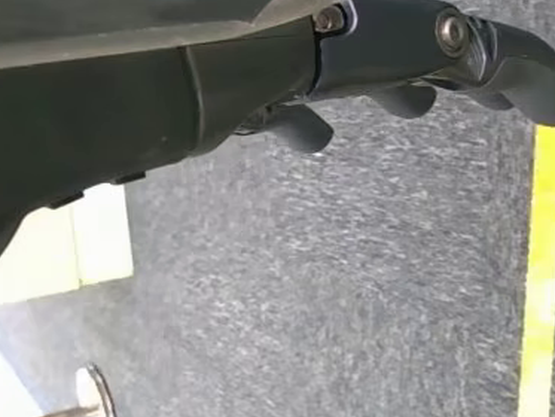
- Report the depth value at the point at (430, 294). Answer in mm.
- 898 mm.
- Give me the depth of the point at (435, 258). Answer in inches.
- 34.6 in.
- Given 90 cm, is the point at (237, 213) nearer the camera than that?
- No.
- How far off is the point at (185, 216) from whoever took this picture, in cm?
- 153.7 cm.
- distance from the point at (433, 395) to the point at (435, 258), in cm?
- 21.6 cm.
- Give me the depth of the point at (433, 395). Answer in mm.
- 923 mm.
